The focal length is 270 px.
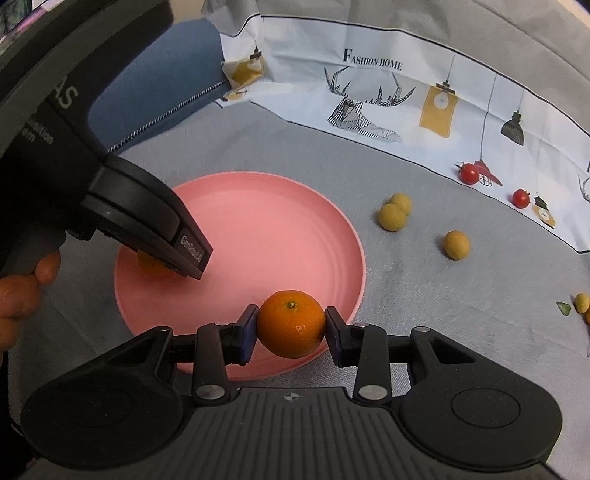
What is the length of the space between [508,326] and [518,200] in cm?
23.2

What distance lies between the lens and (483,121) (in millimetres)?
401

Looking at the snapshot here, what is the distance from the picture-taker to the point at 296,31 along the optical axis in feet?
1.387

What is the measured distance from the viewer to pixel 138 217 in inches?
3.07

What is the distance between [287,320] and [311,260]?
0.113 metres

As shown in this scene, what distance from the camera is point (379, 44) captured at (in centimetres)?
39.5

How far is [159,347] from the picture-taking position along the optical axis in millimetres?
76

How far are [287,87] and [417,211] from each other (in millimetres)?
368

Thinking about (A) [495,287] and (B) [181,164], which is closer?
(A) [495,287]

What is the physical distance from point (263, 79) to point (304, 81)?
8.6cm

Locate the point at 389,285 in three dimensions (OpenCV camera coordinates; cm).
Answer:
(8.4, 3.3, 23.0)

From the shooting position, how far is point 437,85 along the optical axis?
40.0cm

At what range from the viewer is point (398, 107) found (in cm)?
44.1

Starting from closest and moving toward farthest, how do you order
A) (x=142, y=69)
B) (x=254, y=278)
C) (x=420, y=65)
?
(x=254, y=278), (x=142, y=69), (x=420, y=65)

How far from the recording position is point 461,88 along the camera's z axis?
386 mm

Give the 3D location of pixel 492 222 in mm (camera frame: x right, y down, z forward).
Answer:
(266, -34, 296)

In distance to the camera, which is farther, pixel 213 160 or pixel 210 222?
pixel 213 160

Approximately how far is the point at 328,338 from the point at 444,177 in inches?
13.44

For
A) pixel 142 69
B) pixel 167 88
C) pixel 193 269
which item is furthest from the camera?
pixel 167 88

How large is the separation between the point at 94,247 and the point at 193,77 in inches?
12.71

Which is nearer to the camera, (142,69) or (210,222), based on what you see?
(210,222)

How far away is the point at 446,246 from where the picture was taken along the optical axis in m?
0.255

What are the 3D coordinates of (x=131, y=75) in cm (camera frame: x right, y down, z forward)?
(-21.0, -22.4, 26.4)
